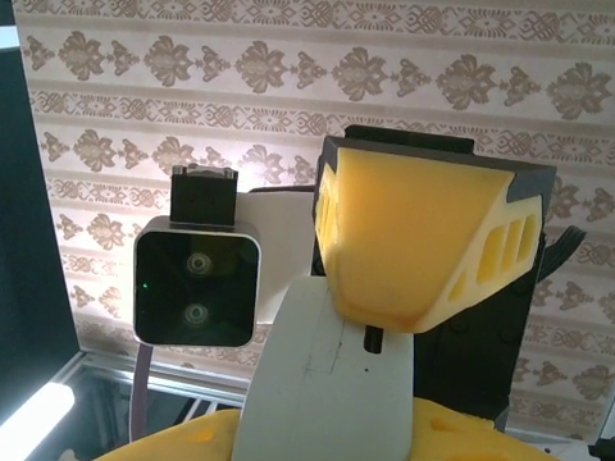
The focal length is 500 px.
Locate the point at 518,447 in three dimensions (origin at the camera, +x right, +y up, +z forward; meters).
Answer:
(0.031, -0.032, 0.072)

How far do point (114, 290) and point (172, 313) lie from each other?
80.0 centimetres

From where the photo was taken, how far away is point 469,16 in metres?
0.606

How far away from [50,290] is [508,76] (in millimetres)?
3357

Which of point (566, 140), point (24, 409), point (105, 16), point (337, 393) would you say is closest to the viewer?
point (337, 393)

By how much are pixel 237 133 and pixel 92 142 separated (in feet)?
0.803

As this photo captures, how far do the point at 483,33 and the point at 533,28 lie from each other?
5.7 cm

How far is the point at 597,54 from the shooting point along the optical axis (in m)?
0.592

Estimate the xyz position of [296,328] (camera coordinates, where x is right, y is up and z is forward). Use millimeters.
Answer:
(-2, -17, 85)

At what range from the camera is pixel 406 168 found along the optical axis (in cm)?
9.2

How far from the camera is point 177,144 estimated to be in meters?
0.759

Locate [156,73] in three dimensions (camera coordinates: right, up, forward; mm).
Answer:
(-217, 226, 722)

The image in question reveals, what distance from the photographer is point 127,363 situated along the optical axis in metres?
0.956

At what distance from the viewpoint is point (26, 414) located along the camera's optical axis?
0.768 m

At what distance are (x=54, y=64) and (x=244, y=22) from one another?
0.309 meters

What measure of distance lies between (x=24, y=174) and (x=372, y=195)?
11.049 ft

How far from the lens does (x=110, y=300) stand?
91.4 centimetres

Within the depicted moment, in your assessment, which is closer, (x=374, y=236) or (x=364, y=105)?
(x=374, y=236)

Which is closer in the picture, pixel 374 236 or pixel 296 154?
pixel 374 236

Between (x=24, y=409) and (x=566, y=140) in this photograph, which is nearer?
(x=566, y=140)

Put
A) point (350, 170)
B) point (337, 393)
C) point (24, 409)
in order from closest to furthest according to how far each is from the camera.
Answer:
1. point (337, 393)
2. point (350, 170)
3. point (24, 409)

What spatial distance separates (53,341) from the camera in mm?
3475

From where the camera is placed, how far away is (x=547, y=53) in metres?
0.603
